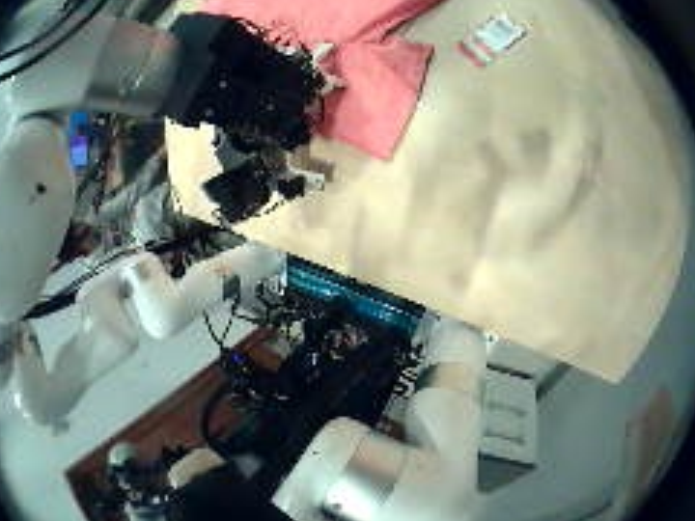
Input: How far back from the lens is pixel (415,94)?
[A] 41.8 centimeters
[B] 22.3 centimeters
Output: [B]
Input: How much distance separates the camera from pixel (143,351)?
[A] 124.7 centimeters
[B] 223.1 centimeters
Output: [A]
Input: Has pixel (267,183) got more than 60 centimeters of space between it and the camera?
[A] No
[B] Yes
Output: [A]
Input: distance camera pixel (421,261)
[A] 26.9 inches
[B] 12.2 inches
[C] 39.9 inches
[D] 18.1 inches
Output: [B]
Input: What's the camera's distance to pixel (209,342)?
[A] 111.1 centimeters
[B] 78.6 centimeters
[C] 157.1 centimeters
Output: [C]
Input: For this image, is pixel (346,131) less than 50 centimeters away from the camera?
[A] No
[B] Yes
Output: [B]
